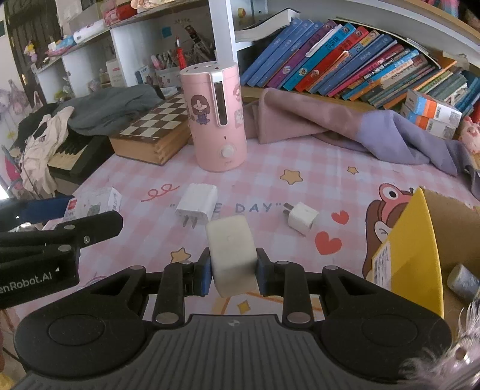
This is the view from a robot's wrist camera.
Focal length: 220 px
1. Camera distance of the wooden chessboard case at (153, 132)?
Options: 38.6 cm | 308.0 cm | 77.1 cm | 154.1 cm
38.6 cm
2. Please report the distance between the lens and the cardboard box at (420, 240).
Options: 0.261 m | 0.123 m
0.123 m
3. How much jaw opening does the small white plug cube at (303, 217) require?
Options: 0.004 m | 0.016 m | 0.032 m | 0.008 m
0.032 m
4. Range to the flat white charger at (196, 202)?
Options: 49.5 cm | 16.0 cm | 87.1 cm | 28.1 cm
28.1 cm
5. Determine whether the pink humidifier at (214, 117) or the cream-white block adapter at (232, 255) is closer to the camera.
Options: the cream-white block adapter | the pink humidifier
the cream-white block adapter
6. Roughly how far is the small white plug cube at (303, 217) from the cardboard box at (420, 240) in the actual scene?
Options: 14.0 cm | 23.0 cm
14.0 cm
